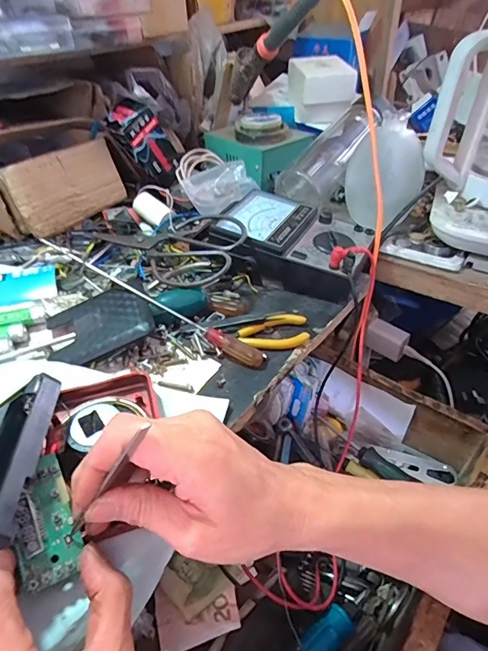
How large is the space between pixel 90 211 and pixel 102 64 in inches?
14.21

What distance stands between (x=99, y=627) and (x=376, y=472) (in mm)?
332

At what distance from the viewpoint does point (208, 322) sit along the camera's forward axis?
1.380 feet

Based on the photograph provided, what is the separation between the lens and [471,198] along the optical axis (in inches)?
20.03

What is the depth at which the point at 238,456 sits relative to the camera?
0.795ft

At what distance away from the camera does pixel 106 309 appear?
1.346 feet

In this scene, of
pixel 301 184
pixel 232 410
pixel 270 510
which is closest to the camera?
pixel 270 510

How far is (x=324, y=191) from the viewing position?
0.615 metres

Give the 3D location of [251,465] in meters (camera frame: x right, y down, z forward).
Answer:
(0.005, 0.080, 0.248)

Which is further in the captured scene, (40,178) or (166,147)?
(166,147)

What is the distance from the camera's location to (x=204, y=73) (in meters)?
0.692

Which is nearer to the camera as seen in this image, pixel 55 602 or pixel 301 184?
pixel 55 602

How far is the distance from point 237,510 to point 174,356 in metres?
0.188

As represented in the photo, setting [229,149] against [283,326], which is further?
[229,149]

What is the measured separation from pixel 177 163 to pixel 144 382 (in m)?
0.363

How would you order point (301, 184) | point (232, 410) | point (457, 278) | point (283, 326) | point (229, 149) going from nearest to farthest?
point (232, 410) → point (283, 326) → point (457, 278) → point (301, 184) → point (229, 149)

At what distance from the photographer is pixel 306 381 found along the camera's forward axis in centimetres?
51.2

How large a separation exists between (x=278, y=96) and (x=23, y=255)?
53.6 centimetres

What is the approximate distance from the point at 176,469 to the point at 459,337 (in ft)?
2.399

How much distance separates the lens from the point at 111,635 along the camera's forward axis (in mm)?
223

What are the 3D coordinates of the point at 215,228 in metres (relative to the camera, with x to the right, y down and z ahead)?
(-0.030, -0.104, 0.465)

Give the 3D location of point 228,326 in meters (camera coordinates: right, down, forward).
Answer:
(-0.015, 0.001, 0.418)

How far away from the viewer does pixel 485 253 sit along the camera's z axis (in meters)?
0.461
